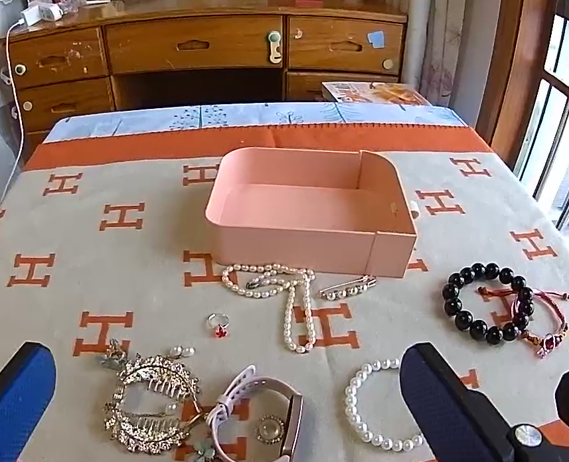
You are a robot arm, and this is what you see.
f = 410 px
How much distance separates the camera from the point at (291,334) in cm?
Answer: 30.3 centimetres
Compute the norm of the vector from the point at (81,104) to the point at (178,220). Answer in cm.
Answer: 91.5 centimetres
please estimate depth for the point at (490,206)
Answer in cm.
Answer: 44.1 centimetres
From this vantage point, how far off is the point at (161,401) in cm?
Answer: 25.4 centimetres
